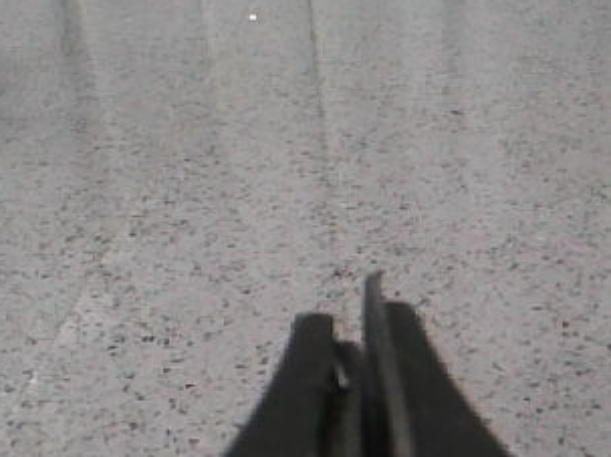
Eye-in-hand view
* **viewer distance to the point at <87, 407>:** 276 mm
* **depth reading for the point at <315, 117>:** 436 mm
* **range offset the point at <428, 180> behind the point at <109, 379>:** 88 mm
